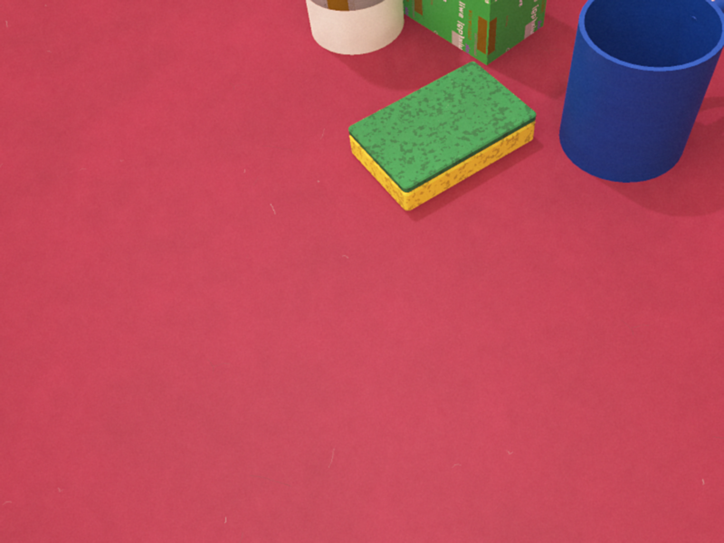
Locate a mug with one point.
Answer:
[633, 101]

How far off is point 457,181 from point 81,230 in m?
0.26

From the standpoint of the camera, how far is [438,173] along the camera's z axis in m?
0.46

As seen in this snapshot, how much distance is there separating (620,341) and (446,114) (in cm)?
18.8

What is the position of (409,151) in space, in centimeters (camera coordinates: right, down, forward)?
(3.1, -7.8, 47.4)

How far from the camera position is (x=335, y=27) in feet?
1.82

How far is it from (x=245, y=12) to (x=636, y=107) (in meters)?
0.35

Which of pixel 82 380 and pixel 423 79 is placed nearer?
pixel 82 380

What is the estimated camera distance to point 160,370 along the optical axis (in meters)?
0.43

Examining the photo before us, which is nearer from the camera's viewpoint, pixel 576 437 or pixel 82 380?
pixel 576 437

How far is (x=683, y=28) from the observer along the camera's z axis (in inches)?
17.74

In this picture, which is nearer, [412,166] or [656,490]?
[656,490]

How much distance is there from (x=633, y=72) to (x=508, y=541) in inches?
10.23

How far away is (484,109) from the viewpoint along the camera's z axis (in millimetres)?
488

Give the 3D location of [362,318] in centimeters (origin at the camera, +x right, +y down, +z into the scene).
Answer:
(0.0, 2.8, 43.5)

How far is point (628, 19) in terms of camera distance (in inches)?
18.20

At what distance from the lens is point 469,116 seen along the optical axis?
1.596ft

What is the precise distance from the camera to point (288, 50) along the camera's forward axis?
0.58 m
